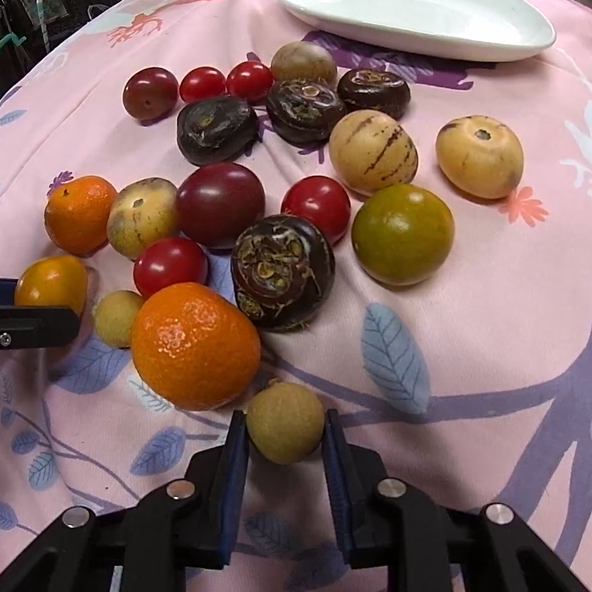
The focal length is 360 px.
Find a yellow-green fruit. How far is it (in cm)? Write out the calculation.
Pixel: (286, 414)
Edges: (266, 388), (307, 455)
Span in the image = sqrt((307 - 266)**2 + (455 - 388)**2) = 79 px
True span ~ 2.5 cm
Distance = focal length * true span / span in the image = 360 * 2.5 / 79 = 11.4 cm
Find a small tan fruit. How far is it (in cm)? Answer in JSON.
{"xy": [478, 150], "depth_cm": 13.1}
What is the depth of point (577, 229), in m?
0.138
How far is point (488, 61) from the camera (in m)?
0.172
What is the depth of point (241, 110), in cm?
16.8
